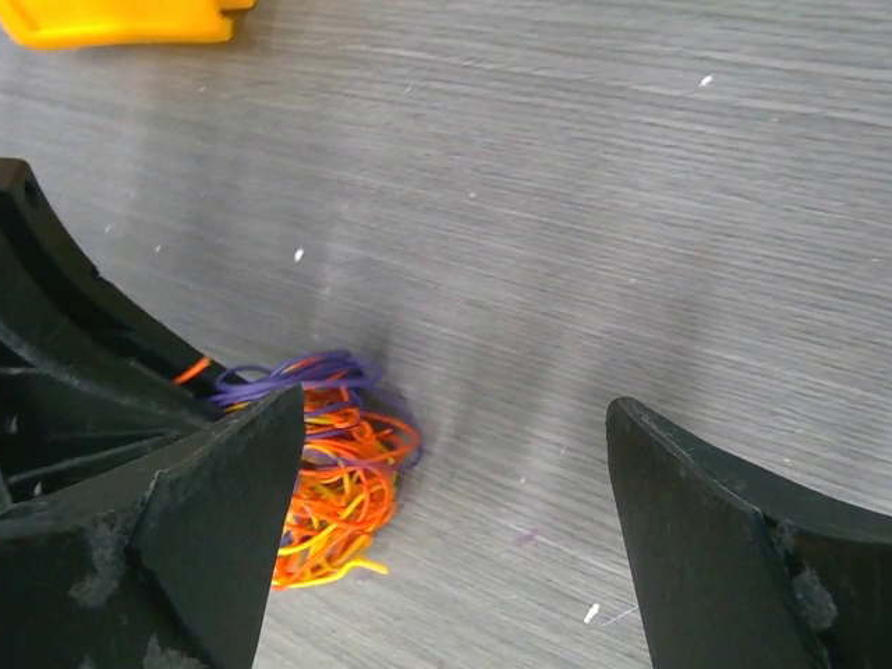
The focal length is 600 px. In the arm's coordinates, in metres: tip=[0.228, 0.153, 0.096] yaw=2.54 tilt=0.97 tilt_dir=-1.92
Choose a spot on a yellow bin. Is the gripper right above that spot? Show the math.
Yellow bin: pixel (145, 27)
Going straight down, the gripper lands at: (533, 389)
Error right in the image ~ -0.155 m
Error up in the image ~ 0.150 m
Image right, in the arm's axes = (cos(yaw), sin(yaw)) = (cos(2.54), sin(2.54)) = (-0.824, 0.566)
Image up, in the arm's axes = (-sin(yaw), cos(yaw)) = (-0.566, -0.824)
Move = error right * image right + error up * image up = -0.155 * (-0.824, 0.566) + 0.150 * (-0.566, -0.824) = (0.043, -0.211) m
New position = tip + move = (0.228, 0.153) + (0.043, -0.211) = (0.271, -0.058) m
Distance to move = sqrt(0.043**2 + (-0.211)**2) = 0.215 m
Lined up (within 0.02 m)? 0.215 >= 0.02, so no
